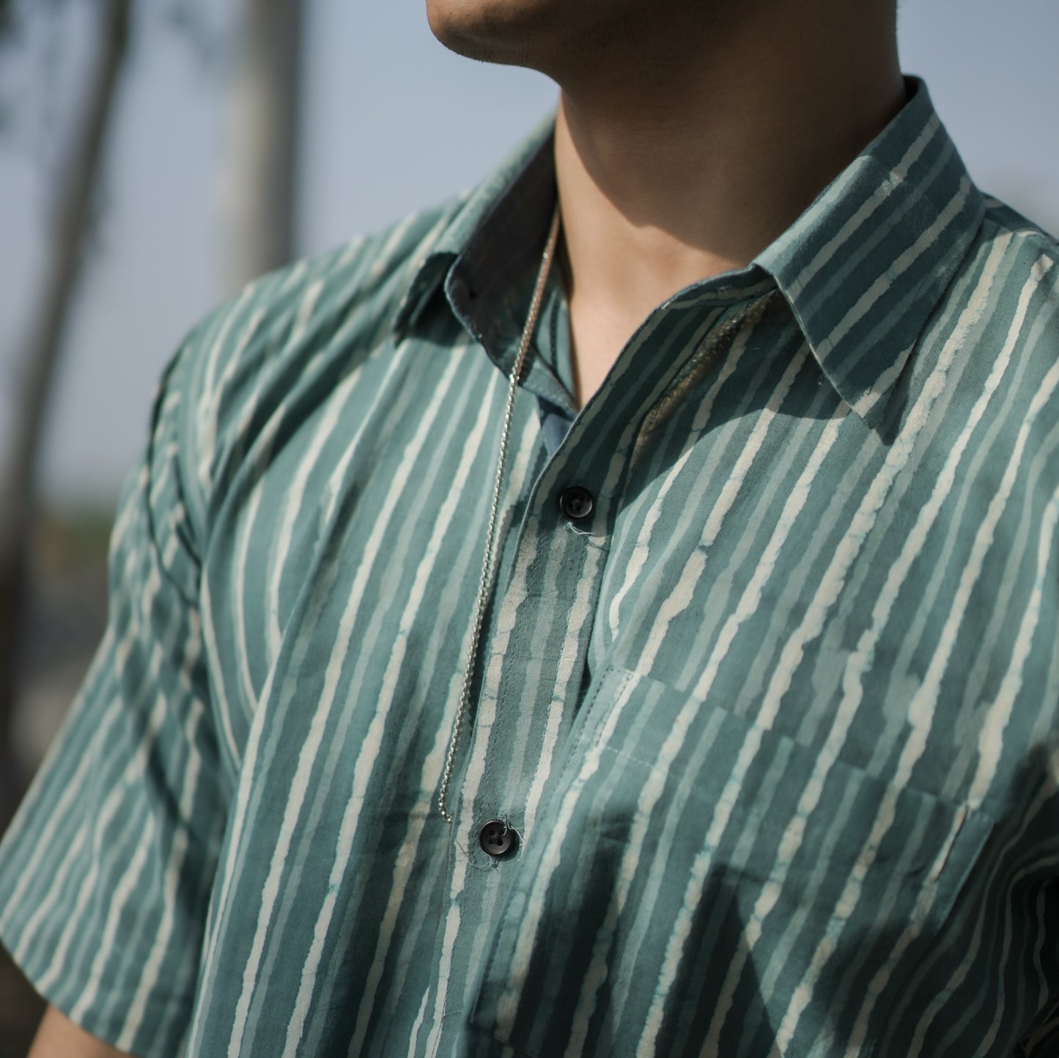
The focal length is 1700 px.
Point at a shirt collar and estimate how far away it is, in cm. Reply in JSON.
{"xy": [814, 264], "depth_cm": 51.4}
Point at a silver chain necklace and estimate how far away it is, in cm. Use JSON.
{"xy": [492, 517], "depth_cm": 53.0}
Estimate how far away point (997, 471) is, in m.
0.490
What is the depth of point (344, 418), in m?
0.566
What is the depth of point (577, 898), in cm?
48.1
